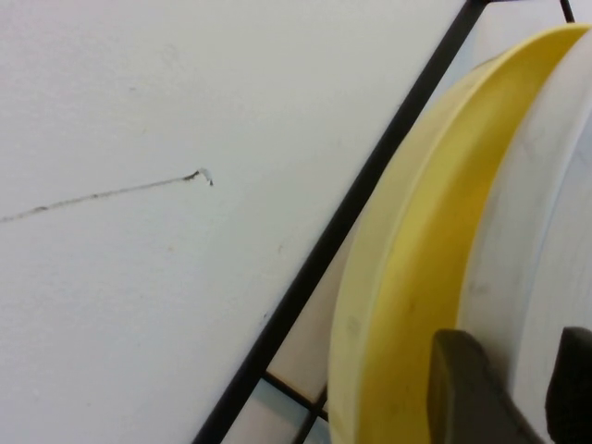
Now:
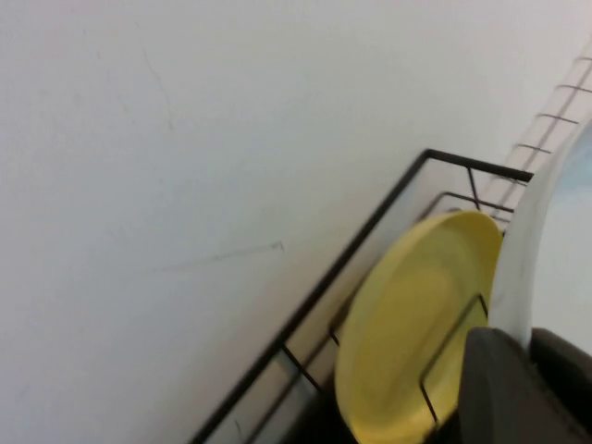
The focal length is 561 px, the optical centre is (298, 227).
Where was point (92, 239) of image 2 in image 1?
out of view
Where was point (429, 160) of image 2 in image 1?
[491, 14]
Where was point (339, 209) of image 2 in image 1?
[331, 100]
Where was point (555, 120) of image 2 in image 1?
out of view
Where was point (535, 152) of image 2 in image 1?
out of view
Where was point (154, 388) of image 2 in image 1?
out of view
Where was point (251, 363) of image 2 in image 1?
[208, 392]
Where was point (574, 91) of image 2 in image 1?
out of view
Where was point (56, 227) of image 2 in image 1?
out of view
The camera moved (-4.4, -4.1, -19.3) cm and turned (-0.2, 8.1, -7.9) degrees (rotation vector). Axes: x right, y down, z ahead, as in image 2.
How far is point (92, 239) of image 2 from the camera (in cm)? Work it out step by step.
In image 1: out of view, so can't triangulate
Depth ≈ 29.3 cm
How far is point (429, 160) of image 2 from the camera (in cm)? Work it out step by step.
In image 1: (491, 14)
Lens distortion: small
Without the rotation = (491, 14) rotated by (0.2, -8.1, 7.9) degrees = (432, 43)
Disparity in y = 43 − 160 = -117 px
Pixels from centre = 43 − 227 = -184 px
Depth = (focal length × move down − pixels from centre × move ahead) / disparity = (561 × (-4.1) − (-184) × (-19.3)) / (-117) = (-2300.1 − 3551.2) / (-117) = -5851.3 / (-117) = 50.0 cm
